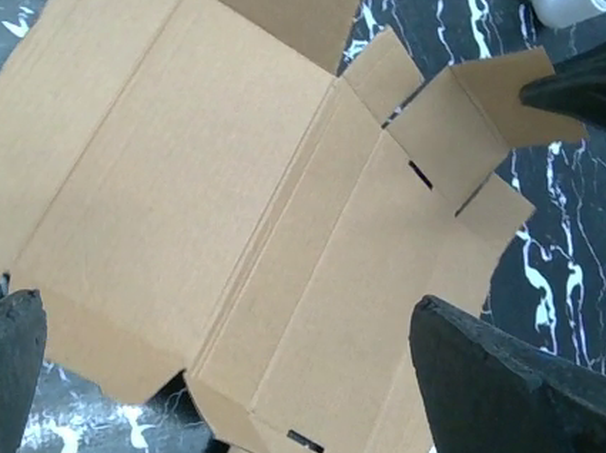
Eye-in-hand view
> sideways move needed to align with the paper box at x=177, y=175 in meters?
left by 0.027m
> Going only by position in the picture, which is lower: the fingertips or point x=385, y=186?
the fingertips
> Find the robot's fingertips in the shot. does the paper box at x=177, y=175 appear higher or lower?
higher
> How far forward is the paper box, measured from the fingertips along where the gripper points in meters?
0.143m
